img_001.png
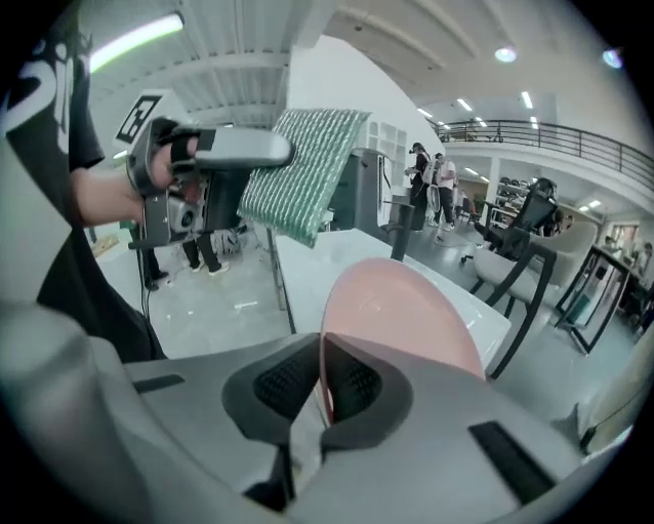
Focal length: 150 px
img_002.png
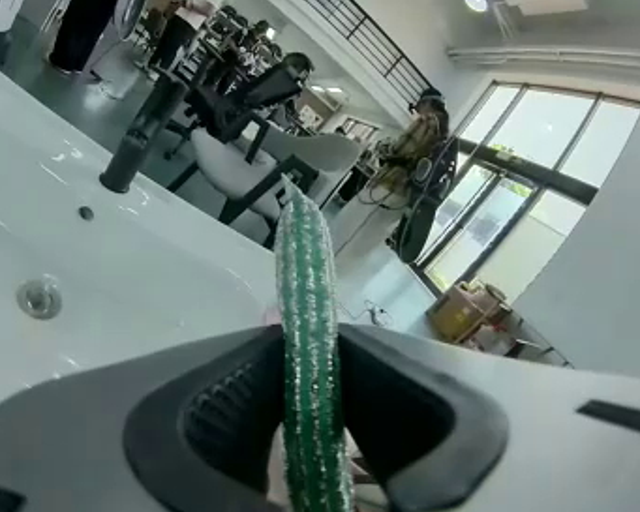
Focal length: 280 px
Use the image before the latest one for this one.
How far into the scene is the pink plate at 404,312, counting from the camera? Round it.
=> ~16 cm.
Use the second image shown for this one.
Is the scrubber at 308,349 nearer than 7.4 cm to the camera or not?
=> No.
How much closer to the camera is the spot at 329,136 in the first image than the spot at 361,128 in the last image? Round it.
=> 587 cm.
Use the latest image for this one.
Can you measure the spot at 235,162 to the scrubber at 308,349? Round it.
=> ~101 cm.
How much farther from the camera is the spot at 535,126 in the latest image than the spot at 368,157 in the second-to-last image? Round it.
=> 256 cm.
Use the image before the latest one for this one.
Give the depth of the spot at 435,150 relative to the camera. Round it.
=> ~266 cm.
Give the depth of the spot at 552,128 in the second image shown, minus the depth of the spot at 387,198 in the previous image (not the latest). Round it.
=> 198 cm.
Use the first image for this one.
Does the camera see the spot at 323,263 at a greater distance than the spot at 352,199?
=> No.
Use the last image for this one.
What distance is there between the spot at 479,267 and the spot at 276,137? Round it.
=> ~386 cm.
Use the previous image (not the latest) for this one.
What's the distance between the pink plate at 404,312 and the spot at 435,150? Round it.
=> ~437 cm.
